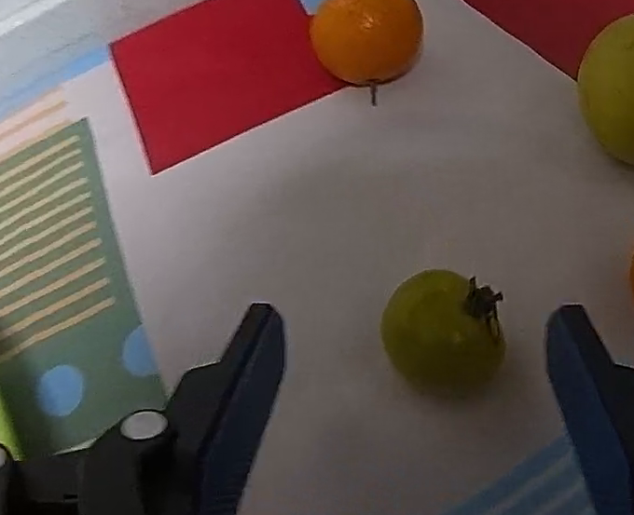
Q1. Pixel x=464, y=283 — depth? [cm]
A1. That's 12.7 cm.

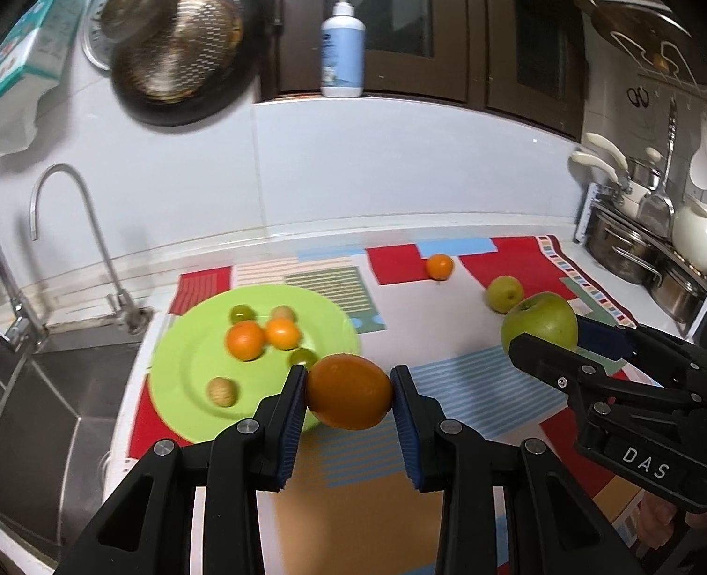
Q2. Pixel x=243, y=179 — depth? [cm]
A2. That's 37.1 cm.

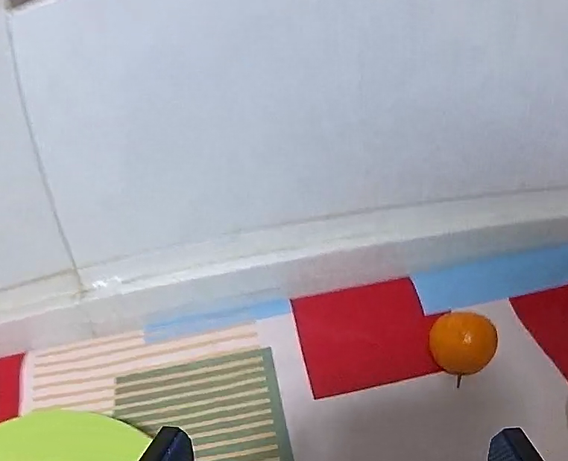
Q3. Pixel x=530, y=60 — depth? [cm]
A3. That's 28.7 cm.

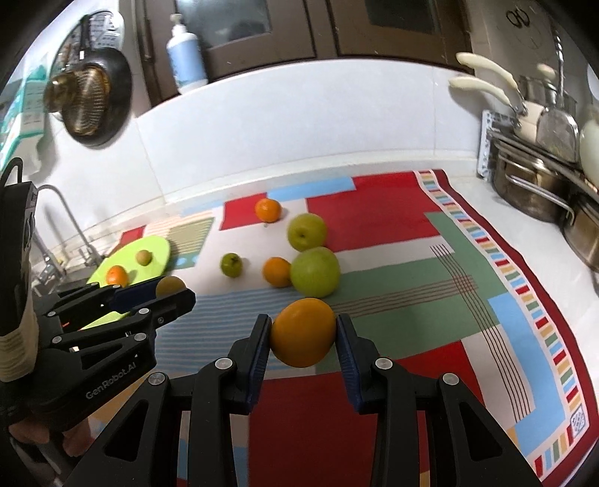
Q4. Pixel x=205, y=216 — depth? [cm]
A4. That's 41.5 cm.

